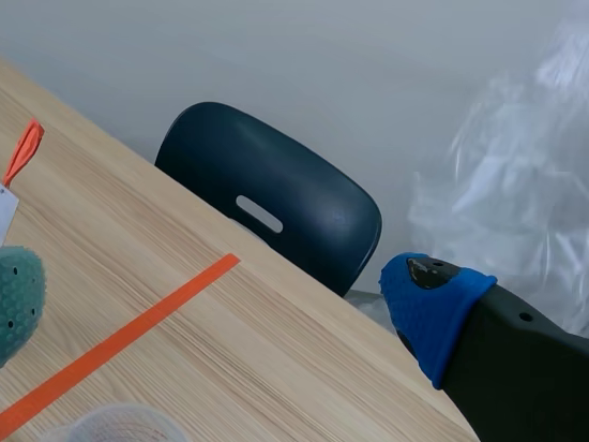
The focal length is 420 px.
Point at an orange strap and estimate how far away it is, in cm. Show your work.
Pixel: (28, 144)
Endpoints: (5, 185), (39, 125)
Apparent span = √((39 - 5)² + (185 - 125)²) = 69 px
Actual span ≈ 5.3 cm
Depth = focal length · actual span / apparent span = 420 · 5.3 / 69 = 32.3 cm
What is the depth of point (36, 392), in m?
0.352
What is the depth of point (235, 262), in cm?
56.6
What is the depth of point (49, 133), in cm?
63.9
